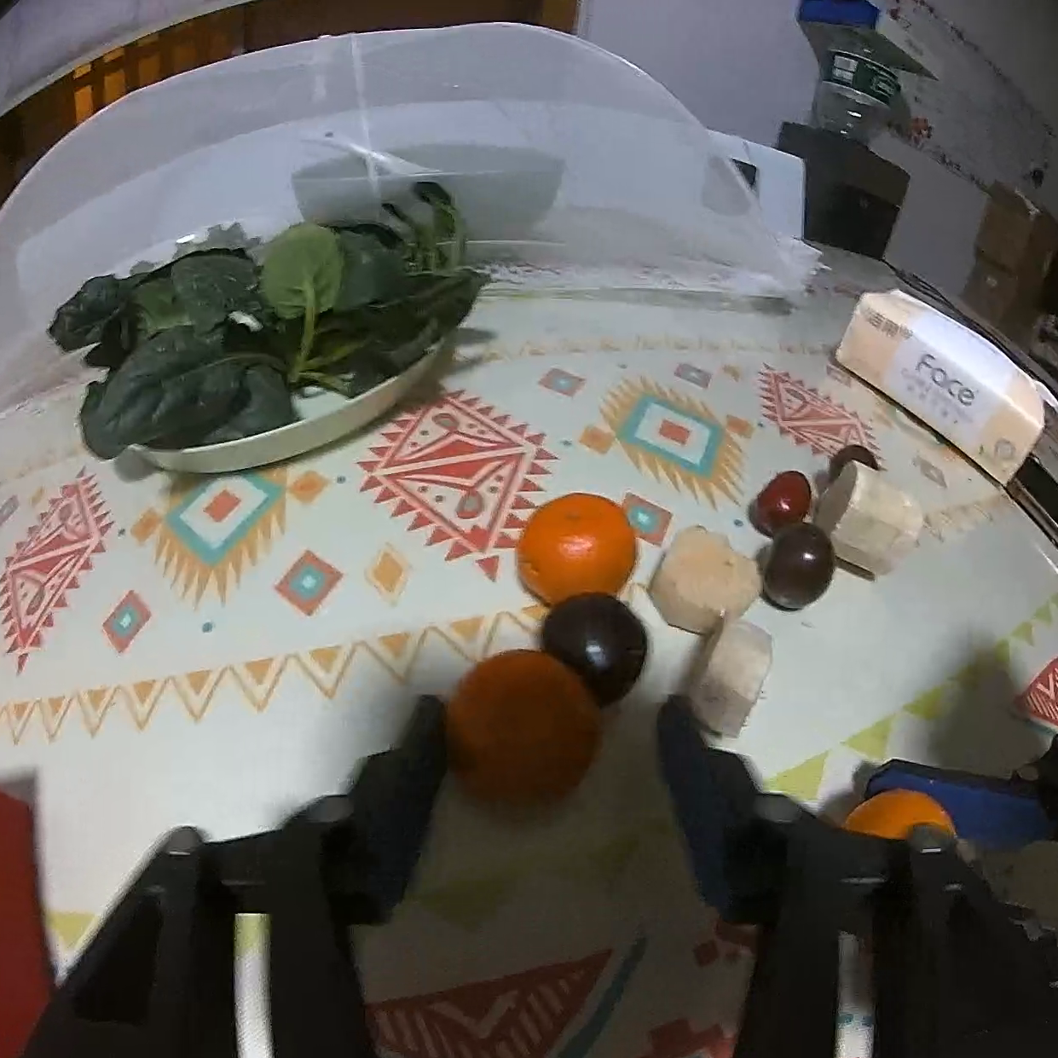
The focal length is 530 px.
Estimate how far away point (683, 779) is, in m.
0.101
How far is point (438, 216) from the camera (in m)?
0.210
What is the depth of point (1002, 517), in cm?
21.5
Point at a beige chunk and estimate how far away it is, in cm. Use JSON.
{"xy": [702, 583], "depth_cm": 13.9}
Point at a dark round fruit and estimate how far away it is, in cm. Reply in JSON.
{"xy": [593, 633], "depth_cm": 12.2}
